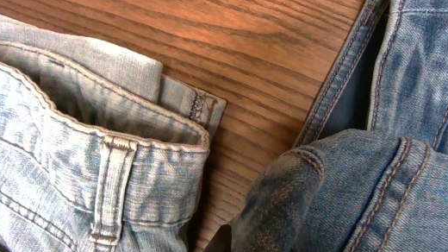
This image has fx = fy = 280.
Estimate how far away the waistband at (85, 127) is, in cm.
13.6
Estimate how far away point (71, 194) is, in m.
0.120
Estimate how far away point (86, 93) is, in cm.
15.2
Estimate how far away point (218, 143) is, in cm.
16.3
